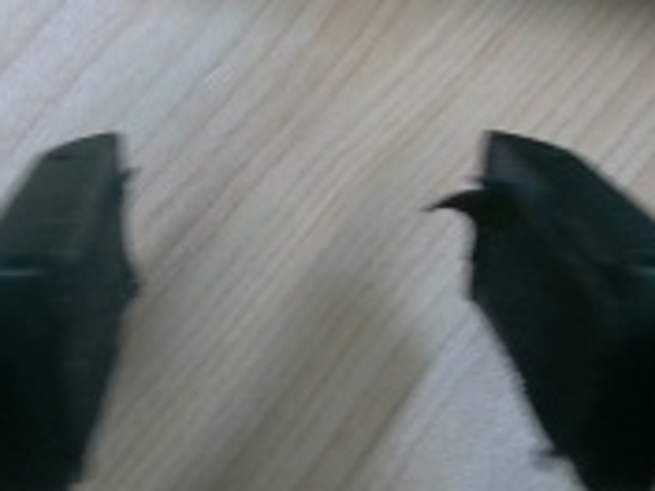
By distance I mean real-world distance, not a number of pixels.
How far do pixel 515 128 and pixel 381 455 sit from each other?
2.25 inches

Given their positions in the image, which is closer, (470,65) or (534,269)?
(534,269)

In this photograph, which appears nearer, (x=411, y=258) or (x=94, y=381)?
(x=94, y=381)

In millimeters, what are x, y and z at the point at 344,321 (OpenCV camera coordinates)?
(2, 11, 118)

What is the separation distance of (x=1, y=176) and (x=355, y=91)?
0.056 meters

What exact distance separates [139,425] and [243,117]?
0.161 feet

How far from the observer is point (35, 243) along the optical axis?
0.239 ft

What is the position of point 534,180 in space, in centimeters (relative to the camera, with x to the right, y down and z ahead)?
(2.2, -0.7, 8.9)

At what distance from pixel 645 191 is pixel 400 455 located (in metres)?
0.060

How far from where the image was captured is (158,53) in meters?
0.125

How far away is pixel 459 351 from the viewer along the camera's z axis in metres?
0.121

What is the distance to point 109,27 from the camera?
125 mm

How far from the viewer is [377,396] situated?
116 mm

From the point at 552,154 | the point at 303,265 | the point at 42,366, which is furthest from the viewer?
the point at 303,265

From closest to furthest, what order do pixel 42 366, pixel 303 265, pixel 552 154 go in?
1. pixel 42 366
2. pixel 552 154
3. pixel 303 265

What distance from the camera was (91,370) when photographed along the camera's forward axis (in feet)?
0.255

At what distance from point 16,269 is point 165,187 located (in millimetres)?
52

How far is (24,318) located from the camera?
6.9 cm

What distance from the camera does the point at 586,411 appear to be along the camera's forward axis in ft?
0.255

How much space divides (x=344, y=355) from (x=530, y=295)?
0.120 feet

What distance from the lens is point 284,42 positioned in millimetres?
130

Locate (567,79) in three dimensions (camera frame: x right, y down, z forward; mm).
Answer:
(40, -28, 140)

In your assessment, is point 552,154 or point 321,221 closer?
point 552,154
